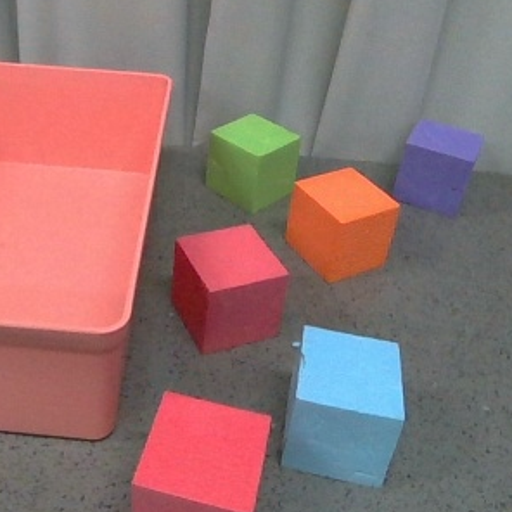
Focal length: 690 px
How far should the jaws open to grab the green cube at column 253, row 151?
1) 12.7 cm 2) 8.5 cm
2
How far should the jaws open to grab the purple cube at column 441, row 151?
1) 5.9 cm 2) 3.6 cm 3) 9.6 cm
1
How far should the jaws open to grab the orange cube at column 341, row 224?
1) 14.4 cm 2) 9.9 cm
2
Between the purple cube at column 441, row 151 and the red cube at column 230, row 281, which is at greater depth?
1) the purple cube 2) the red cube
1
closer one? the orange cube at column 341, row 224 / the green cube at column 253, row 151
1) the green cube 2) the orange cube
2
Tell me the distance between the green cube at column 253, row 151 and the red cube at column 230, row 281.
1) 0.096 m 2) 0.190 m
2
